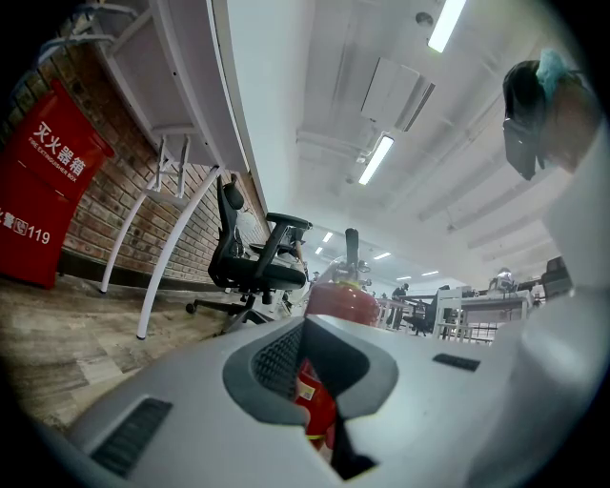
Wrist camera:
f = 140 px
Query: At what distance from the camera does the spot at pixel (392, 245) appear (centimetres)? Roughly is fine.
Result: Approximately 468 cm
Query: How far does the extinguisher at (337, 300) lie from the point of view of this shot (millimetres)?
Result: Approximately 196 mm
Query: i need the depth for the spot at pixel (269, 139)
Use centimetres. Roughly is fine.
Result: Approximately 145 cm
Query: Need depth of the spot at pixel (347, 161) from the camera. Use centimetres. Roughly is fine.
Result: Approximately 270 cm
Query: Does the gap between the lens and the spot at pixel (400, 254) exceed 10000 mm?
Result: No
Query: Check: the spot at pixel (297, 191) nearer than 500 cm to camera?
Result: Yes
